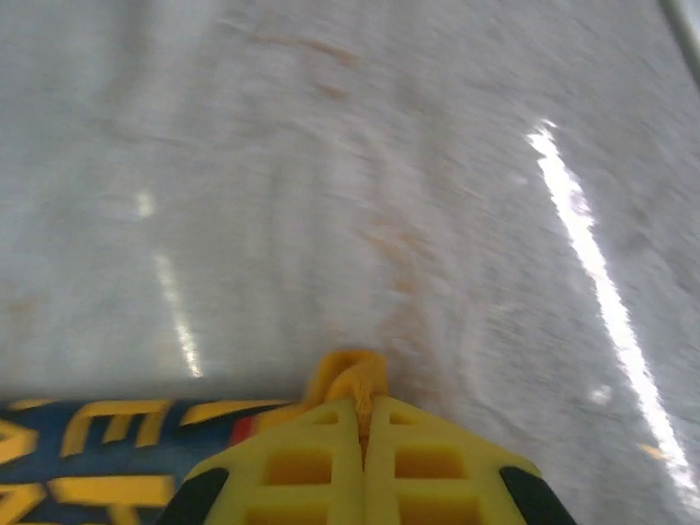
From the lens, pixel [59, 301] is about 12.3 centimeters away.
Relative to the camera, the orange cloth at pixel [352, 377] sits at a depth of 9.6 centimeters.
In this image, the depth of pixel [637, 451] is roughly 9.7 centimeters.
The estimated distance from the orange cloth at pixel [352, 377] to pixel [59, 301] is 9.0 centimeters.
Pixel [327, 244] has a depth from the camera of 11.1 centimeters.
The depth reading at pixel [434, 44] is 10.9 centimeters.
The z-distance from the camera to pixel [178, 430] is 10.2 centimeters.
